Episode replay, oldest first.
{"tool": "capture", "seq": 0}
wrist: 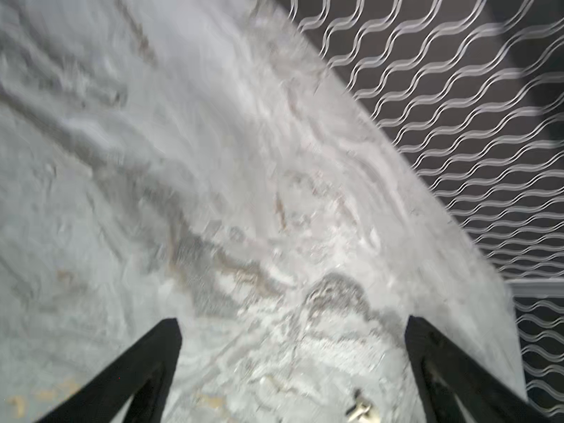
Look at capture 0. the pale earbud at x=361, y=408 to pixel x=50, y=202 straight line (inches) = 14.3
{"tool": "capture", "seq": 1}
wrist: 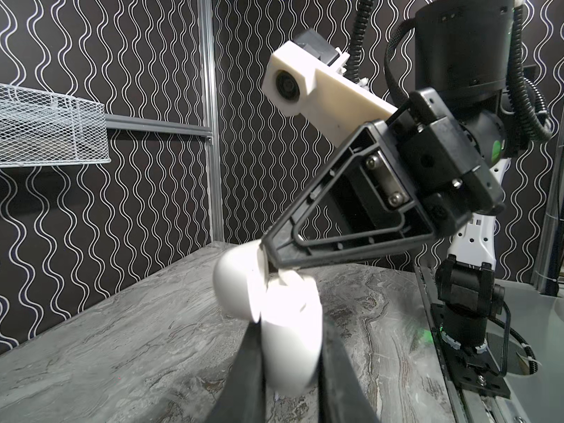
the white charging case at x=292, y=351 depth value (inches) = 2.9
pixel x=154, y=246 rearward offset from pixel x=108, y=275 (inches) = 4.6
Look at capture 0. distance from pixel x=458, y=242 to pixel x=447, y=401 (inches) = 24.7
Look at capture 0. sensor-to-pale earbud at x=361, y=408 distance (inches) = 11.4
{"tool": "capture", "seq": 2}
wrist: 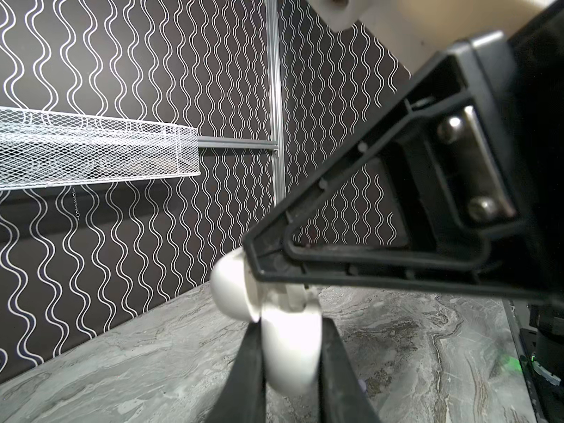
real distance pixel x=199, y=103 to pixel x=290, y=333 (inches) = 30.6
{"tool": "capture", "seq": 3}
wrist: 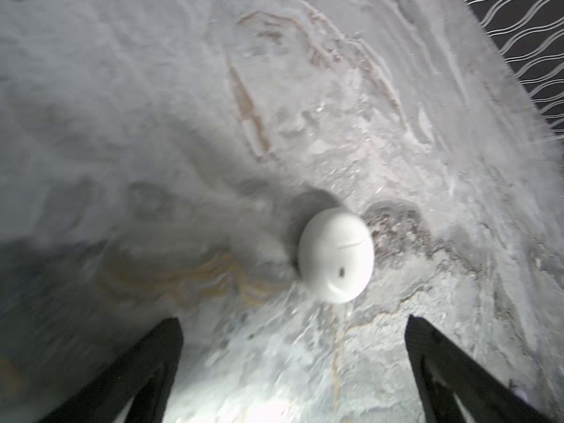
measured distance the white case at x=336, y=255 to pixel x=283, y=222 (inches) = 1.3
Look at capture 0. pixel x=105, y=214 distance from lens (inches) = 7.8
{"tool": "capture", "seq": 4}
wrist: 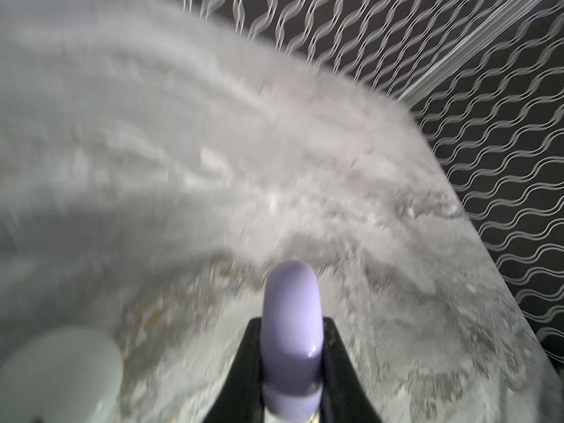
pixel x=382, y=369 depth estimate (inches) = 9.7
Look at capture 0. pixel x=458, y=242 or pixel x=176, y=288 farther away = pixel x=458, y=242
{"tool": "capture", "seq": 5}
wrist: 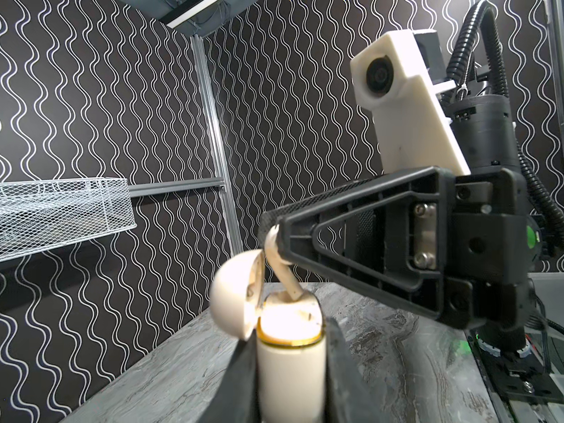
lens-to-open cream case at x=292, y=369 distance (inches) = 2.6
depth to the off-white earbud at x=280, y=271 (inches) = 3.7
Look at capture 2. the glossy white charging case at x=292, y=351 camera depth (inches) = 2.8
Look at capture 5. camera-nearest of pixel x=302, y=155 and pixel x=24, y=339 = pixel x=24, y=339
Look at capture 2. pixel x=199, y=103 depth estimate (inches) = 28.4
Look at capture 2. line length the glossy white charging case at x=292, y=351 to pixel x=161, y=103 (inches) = 28.4
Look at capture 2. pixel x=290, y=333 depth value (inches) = 2.9
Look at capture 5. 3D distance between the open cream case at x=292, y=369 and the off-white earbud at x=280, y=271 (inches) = 1.3
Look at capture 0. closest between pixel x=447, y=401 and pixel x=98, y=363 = pixel x=447, y=401
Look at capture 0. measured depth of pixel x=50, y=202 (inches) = 7.1
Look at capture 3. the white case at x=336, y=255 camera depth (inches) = 5.0
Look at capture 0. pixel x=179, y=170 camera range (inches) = 9.3
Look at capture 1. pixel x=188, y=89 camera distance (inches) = 32.0
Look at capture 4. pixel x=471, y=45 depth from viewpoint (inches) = 22.6
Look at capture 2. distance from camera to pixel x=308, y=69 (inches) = 33.3
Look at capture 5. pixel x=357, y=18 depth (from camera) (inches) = 25.6
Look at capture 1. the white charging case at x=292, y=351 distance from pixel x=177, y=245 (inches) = 33.1
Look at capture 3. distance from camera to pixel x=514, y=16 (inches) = 13.6
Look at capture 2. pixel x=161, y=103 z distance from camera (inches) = 25.1
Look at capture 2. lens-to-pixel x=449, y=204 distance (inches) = 2.5
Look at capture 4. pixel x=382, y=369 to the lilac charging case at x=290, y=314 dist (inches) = 9.2
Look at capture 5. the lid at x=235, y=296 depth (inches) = 2.9
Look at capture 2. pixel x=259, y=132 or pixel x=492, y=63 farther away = pixel x=259, y=132
